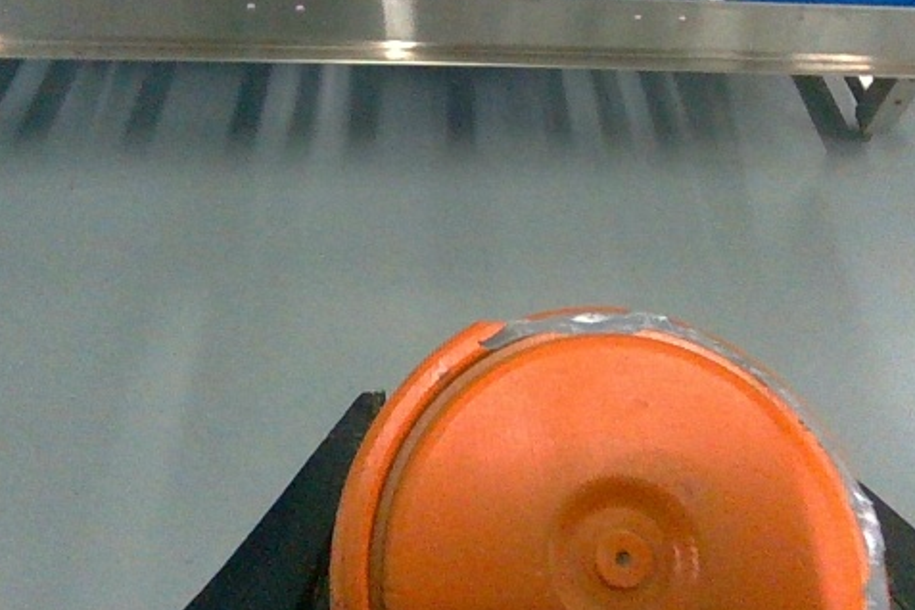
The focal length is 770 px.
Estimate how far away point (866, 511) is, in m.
0.066
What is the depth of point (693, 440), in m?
0.067
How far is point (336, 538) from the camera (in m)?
0.065
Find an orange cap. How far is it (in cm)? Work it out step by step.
Pixel: (591, 503)
Endpoints: (342, 503), (852, 503)
Size in the image = 852 - 342 = 510 px
Real size: about 4.4 cm
Depth = focal length * real size / size in the image = 770 * 4.4 / 510 = 6.6 cm
